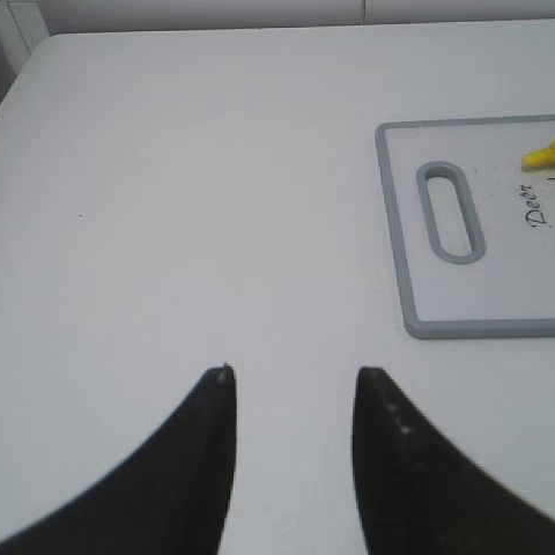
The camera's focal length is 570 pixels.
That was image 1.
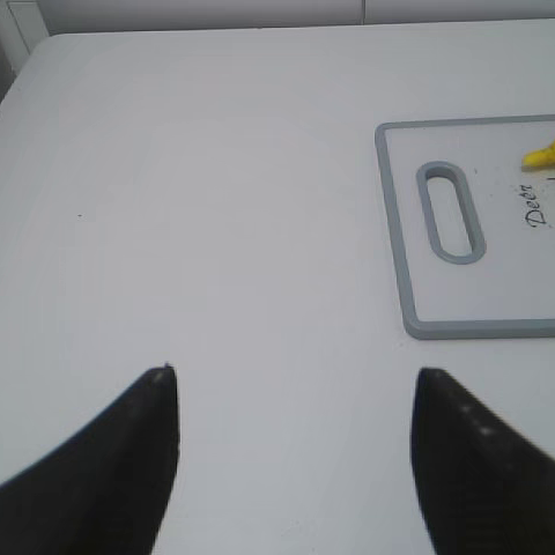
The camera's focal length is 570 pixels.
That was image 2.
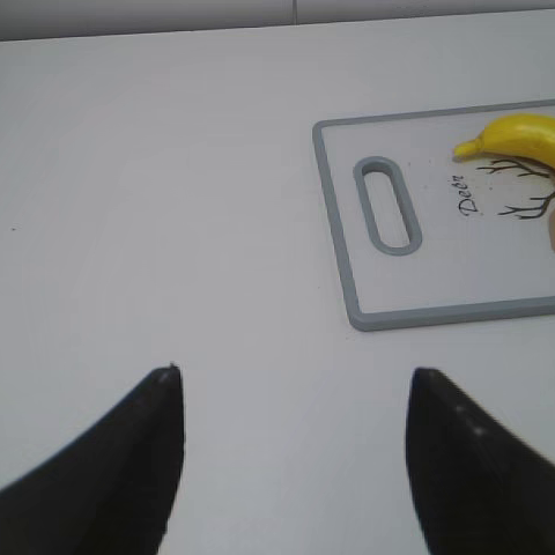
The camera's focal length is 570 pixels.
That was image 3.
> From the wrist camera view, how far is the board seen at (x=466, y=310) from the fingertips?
About 0.296m.
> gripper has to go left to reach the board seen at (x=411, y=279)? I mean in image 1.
No.
